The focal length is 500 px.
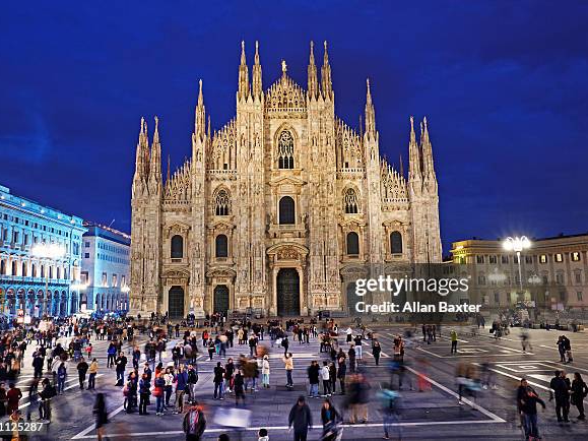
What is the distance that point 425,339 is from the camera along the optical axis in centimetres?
3384

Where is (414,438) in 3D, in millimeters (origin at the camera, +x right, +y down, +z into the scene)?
(3035, 5472, 12581)

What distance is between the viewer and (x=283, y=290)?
5268 cm

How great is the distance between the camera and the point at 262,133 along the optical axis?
52.9 meters

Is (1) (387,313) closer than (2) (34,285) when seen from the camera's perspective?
Yes

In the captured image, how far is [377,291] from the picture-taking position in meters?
52.0

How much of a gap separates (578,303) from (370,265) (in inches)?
1386

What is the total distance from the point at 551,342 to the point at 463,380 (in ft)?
67.8

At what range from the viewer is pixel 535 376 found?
2035 cm

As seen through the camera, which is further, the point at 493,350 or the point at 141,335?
the point at 141,335

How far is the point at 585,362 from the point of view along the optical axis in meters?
23.9

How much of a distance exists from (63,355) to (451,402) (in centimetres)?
1384

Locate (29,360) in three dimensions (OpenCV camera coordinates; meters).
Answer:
(-14.95, 7.90, 28.05)

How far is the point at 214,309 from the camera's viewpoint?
171 feet

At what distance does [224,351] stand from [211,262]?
82.6 feet

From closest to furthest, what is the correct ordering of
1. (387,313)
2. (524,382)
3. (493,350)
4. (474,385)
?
(524,382) → (474,385) → (493,350) → (387,313)

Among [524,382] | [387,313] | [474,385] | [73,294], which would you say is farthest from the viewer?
[73,294]

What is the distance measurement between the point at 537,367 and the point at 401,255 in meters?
30.4

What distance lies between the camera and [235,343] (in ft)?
115

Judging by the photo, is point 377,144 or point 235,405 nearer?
point 235,405

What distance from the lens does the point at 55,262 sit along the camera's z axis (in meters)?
69.6

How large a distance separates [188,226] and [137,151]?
9.61 metres

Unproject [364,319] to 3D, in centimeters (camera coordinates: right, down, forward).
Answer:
(689, 974, 4922)
